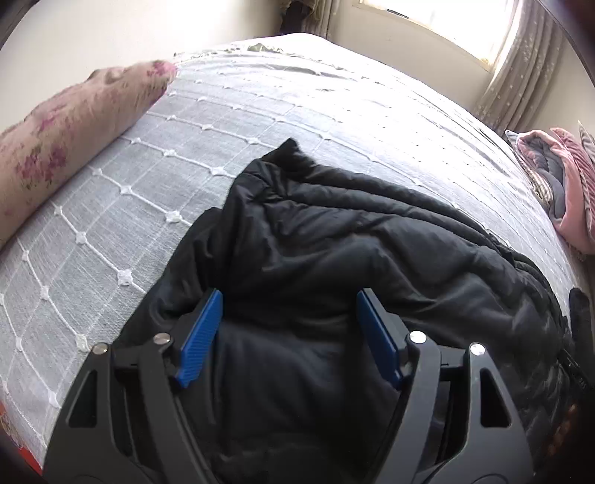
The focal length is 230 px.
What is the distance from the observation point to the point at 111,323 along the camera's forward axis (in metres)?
0.125

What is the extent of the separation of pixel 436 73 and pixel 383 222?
2.383 meters

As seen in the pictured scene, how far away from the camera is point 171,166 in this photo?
0.218m

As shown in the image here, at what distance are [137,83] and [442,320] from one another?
15.10 inches

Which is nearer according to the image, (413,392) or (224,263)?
(413,392)

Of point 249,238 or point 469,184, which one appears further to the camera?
point 469,184

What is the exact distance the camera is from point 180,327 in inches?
3.02

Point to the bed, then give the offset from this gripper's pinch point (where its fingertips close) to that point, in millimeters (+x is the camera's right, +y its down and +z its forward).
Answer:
[260, 112], offset (-41, -222, 177)

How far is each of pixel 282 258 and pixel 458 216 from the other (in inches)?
6.76

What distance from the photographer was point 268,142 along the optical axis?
264 millimetres

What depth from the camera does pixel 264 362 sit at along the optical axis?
0.112 meters

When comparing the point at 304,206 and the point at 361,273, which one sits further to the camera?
the point at 304,206

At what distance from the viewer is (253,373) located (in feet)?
0.356

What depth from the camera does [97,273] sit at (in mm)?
142

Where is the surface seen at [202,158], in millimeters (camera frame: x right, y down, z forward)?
(-97, -87, 232)

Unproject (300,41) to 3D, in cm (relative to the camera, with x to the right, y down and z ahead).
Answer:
(5.8, -90.2, 77.2)

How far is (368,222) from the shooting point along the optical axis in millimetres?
138

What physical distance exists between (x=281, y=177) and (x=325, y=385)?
137mm
